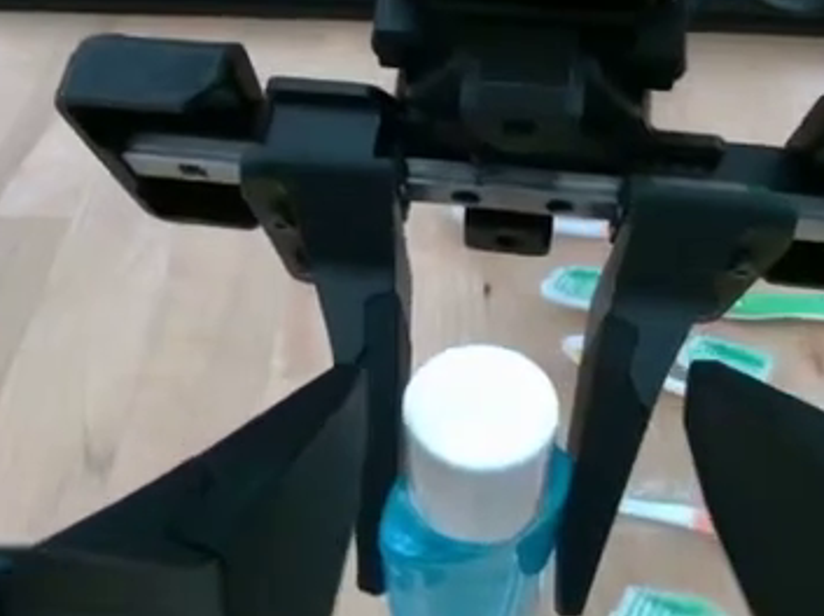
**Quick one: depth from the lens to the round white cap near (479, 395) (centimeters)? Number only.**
10.7

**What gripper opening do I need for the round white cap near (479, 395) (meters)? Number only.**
0.020

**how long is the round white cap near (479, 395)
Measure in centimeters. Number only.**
2.8

